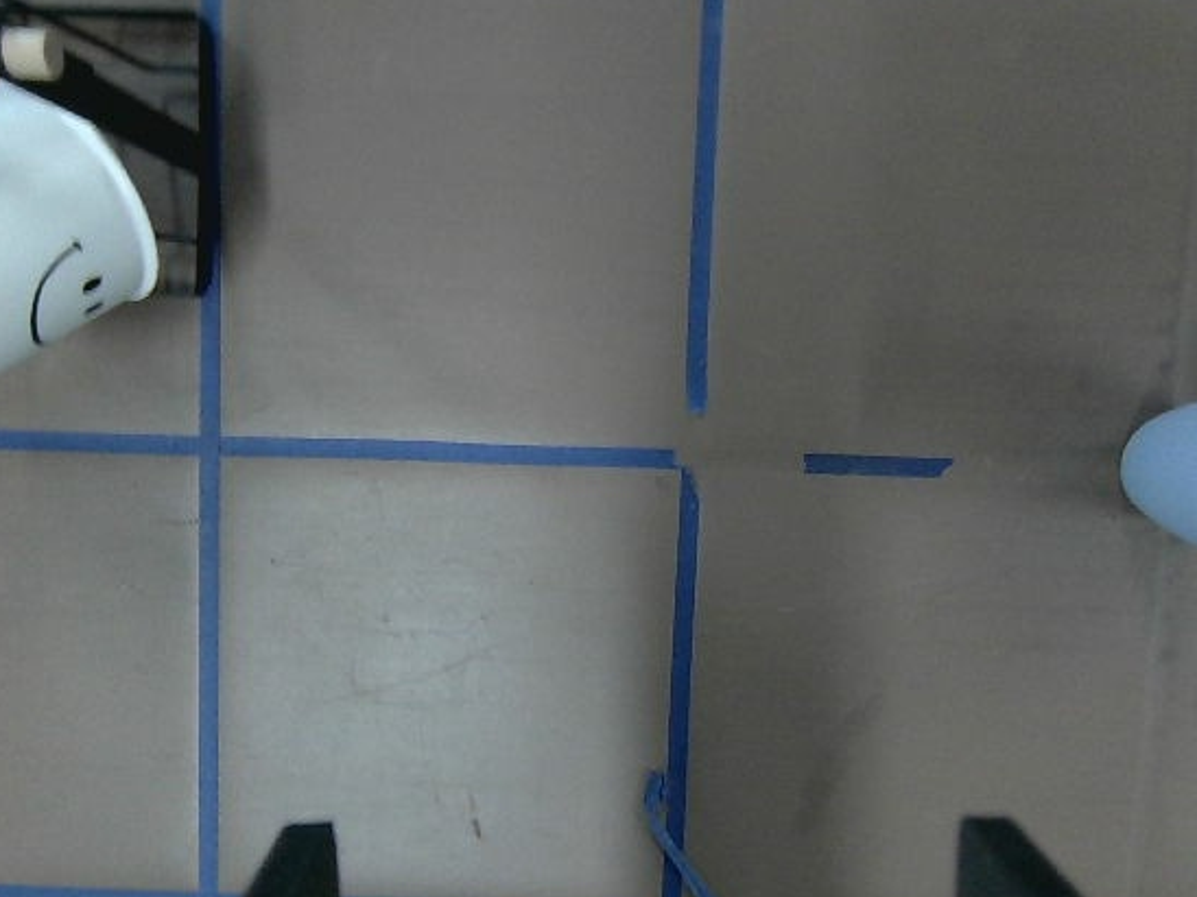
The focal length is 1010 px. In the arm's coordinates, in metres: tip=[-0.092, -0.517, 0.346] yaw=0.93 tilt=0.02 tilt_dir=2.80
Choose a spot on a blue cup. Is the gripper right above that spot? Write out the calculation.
Blue cup: at (1191, 463)
Going straight down, the gripper lands at: (603, 522)
Offset right in the picture ≈ 0.248 m
Offset up in the picture ≈ 0.034 m
Picture right, in the arm's axes = (cos(yaw), sin(yaw)) = (cos(0.93), sin(0.93)) = (0.598, 0.802)
Picture up, in the arm's axes = (-sin(yaw), cos(yaw)) = (-0.802, 0.598)
Move = offset right * picture right + offset up * picture up = 0.248 * (0.598, 0.802) + 0.034 * (-0.802, 0.598) = (0.121, 0.219) m
New position = tip + move = (-0.092, -0.517) + (0.121, 0.219) = (0.029, -0.298) m
Distance to move = sqrt(0.121^2 + 0.219^2) = 0.250 m
Lined up (within 0.02 m)? 0.250 >= 0.02, so no
